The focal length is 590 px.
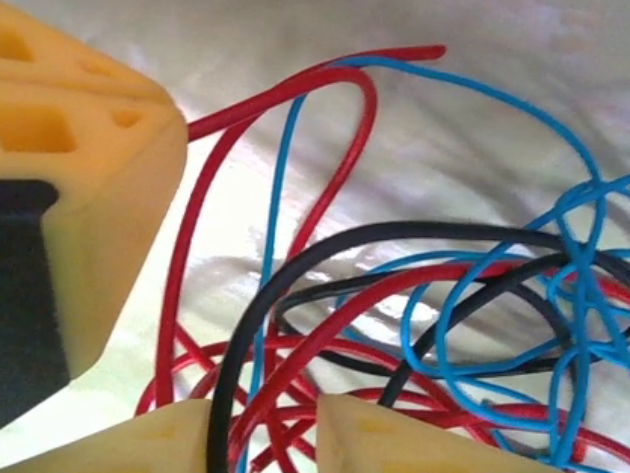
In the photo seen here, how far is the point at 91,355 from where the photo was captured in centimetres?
7.8

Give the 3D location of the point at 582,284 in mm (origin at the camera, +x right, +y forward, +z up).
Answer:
(59, 138, -10)

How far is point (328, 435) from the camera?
83mm

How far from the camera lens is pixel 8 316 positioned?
0.06 meters

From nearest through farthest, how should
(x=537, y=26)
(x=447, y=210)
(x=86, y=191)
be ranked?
1. (x=86, y=191)
2. (x=537, y=26)
3. (x=447, y=210)

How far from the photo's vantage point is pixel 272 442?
0.16m

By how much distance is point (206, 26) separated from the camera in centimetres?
13.4

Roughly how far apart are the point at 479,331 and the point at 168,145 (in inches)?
4.36

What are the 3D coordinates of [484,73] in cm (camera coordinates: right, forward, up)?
(3.8, 13.4, 3.7)

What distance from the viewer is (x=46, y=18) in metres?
0.14

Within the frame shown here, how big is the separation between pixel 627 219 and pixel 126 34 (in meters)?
0.13

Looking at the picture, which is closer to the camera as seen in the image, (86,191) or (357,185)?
(86,191)

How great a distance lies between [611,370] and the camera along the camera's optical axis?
166mm

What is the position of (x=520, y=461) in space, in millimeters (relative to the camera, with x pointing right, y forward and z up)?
(24, 73, -26)

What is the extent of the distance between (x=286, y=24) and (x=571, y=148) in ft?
0.23

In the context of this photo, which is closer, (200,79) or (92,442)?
(92,442)

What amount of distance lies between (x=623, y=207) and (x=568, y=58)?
3.9 centimetres

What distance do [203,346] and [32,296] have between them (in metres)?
0.12

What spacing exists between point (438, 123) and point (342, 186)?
0.03 metres

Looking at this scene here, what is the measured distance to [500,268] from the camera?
13.7 cm

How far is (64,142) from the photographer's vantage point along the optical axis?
7.3 cm

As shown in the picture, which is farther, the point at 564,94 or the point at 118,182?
the point at 564,94

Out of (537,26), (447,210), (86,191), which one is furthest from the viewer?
(447,210)
